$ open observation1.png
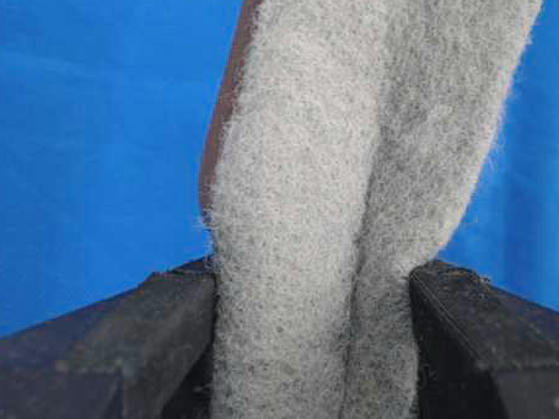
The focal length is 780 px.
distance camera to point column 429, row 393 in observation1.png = 13.5 centimeters
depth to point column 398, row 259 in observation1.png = 14.0 centimeters
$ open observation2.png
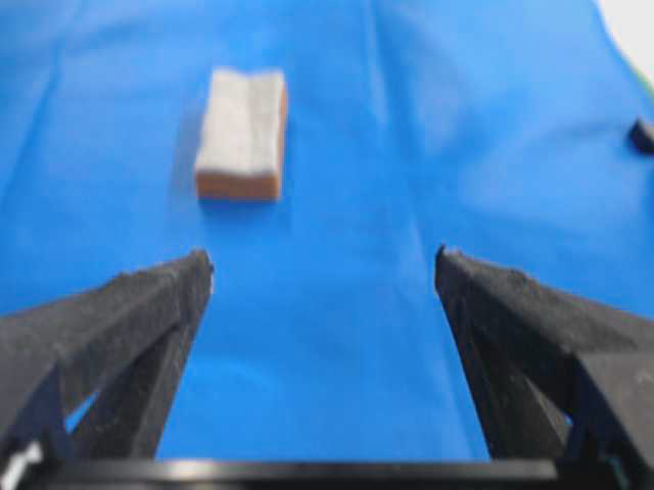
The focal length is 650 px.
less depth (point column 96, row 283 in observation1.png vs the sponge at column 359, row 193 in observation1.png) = the sponge at column 359, row 193 in observation1.png
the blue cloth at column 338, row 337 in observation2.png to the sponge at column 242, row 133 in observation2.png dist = 16.1 centimeters
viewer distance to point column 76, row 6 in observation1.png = 29.0 centimeters
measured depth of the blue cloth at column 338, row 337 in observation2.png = 37.4 centimeters
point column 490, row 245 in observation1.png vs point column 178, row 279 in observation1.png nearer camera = point column 178, row 279 in observation1.png
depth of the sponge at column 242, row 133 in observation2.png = 44.6 centimeters
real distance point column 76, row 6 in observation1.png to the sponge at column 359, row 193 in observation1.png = 18.8 centimeters
